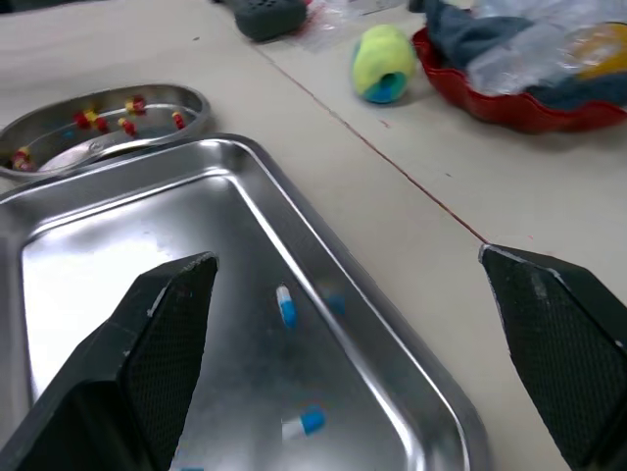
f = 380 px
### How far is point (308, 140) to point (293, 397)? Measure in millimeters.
223 mm

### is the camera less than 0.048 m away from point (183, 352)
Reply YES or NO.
NO

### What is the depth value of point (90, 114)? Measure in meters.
0.361 m

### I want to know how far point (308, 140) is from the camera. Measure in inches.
13.4 in

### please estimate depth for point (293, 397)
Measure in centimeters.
19.2 cm

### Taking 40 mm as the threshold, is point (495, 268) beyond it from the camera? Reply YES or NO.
YES

